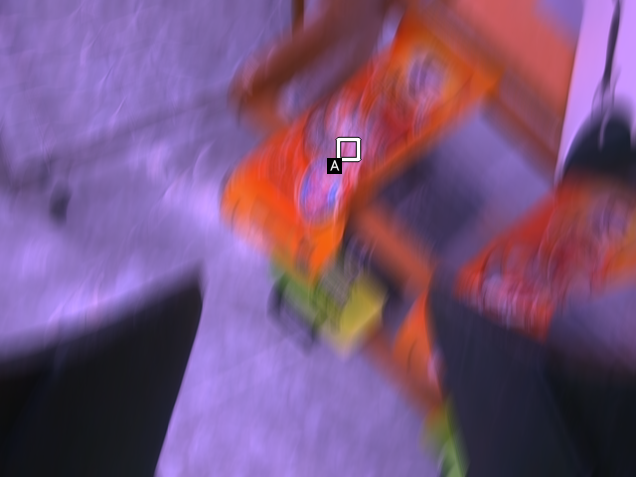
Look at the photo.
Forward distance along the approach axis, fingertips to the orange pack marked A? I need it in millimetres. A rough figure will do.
96 millimetres from the fingertips.
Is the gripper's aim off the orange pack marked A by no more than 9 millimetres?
nope
